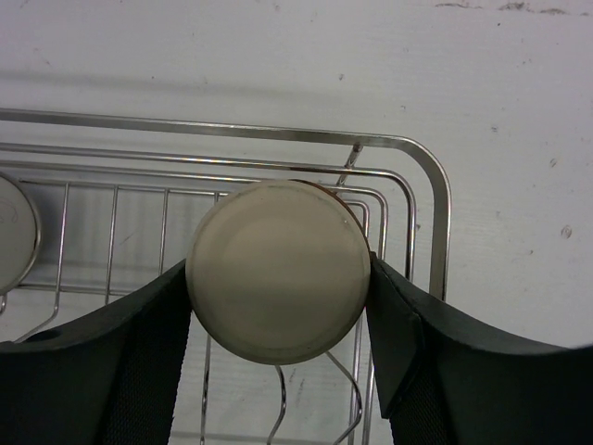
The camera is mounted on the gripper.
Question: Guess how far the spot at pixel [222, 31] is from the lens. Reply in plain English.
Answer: 232 mm or so.

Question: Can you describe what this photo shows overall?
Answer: A round object with a plain beige top sits between two black gripper fingers, over a silver rack with rounded corners. Part of another round, pale object shows at the left edge. The surface around the rack is whitish with some dark specks and marks.

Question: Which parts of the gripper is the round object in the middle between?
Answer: The two black fingers

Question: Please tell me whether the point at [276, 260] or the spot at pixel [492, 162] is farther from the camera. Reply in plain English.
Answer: It would be the spot at pixel [492, 162].

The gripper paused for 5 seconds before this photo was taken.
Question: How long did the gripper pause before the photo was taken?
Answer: It paused for 5 seconds.

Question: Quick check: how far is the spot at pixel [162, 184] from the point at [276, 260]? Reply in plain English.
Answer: I'd say 145 mm.

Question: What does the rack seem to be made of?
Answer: Metal wire

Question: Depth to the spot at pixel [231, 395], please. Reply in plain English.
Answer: I'd say 234 mm.

